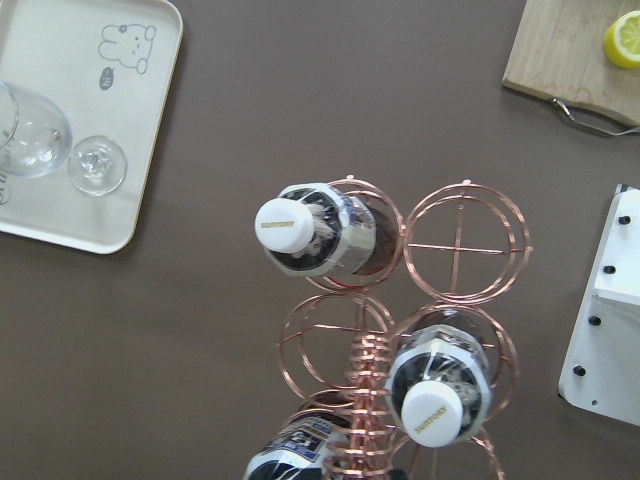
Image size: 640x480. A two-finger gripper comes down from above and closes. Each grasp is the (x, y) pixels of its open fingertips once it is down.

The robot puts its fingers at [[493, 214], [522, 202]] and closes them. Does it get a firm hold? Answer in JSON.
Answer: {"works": true}

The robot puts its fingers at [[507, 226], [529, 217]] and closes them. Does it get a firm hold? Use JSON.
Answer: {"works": true}

